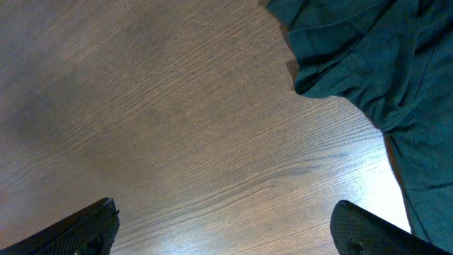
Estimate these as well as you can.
Check the distance from my fingertips to the dark garment @ (371,45). Tell me briefly. -> roughly 24.3cm
